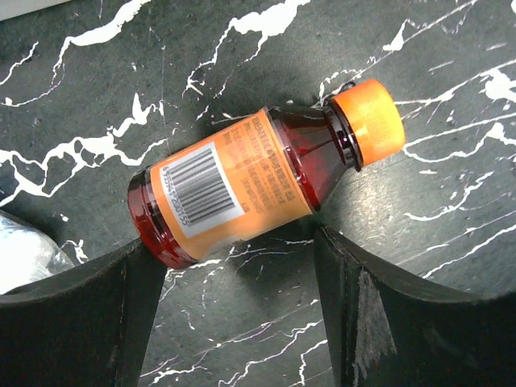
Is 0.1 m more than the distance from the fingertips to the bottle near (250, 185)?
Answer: Yes
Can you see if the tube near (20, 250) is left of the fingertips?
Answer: Yes
